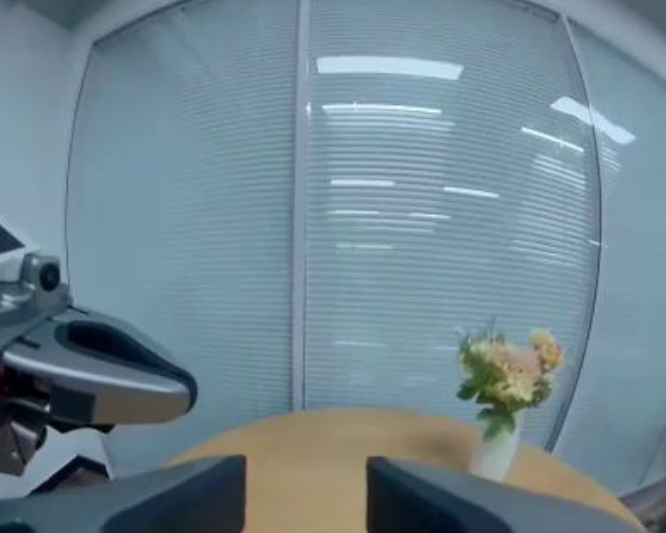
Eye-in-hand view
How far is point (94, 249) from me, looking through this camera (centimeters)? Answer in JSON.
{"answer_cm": 82.7}
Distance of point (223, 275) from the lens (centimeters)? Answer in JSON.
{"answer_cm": 80.3}
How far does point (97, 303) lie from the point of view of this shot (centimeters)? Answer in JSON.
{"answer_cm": 82.0}
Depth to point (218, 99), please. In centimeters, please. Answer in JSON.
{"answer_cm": 82.0}
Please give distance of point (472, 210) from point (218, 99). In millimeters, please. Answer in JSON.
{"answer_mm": 908}
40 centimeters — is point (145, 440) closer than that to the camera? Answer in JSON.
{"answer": false}
